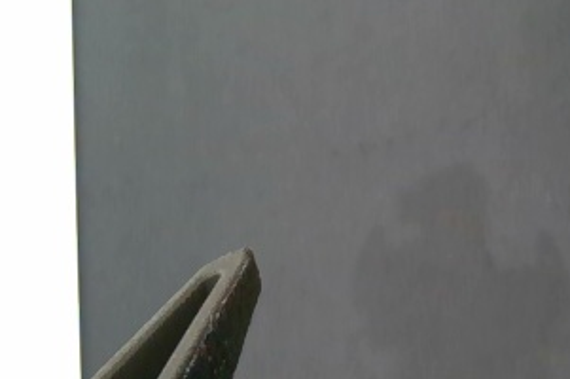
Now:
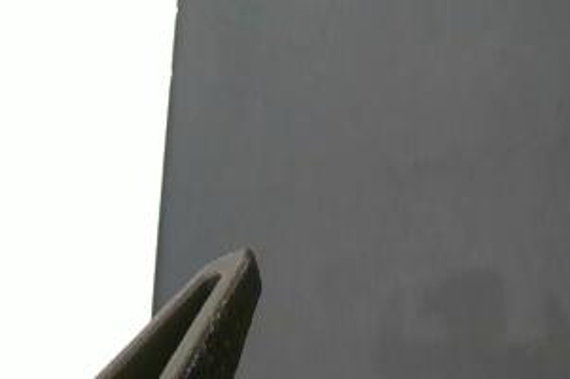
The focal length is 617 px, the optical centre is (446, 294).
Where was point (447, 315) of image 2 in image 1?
[405, 321]
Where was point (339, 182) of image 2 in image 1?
[277, 168]
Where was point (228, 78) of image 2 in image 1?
[140, 44]
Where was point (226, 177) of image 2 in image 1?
[148, 166]
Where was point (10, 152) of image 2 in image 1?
out of view
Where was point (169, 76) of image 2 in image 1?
[72, 44]
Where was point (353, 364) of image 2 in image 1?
out of view
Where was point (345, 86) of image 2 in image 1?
[277, 49]
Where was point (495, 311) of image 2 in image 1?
[457, 314]
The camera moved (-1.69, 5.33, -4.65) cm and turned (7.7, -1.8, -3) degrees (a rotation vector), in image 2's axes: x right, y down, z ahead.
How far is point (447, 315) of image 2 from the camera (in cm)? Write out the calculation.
In image 1: (405, 321)
Lens distortion: small
Corrected for the turn = (405, 321) rotated by (-7.7, 1.8, 3) degrees = (420, 403)
Disparity in y = 403 − 315 = 88 px
Pixels from centre = 403 − 294 = 109 px
Depth = (focal length × move down − pixels from centre × move ahead) / disparity = (617 × 5.33 − 109 × (-4.65)) / 88 = (3288.61 − (-506.85)) / 88 = 3795.46 / 88 = 43.1 cm
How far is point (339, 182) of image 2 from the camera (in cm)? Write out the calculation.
In image 1: (277, 168)
Lens distortion: small
Corrected for the turn = (277, 168) rotated by (-7.7, 1.8, 3) degrees = (305, 245)
Disparity in y = 245 − 182 = 63 px
Pixels from centre = 245 − 294 = -49 px
Depth = (focal length × move down − pixels from centre × move ahead) / disparity = (617 × 5.33 − (-49) × (-4.65)) / 63 = (3288.61 − 227.85) / 63 = 3060.76 / 63 = 48.6 cm
